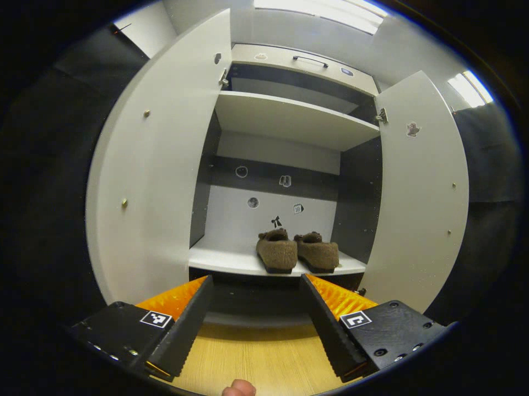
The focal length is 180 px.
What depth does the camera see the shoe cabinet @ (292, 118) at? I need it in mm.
458 mm
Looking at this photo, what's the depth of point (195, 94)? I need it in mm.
218 mm
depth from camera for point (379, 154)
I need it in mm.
415 mm
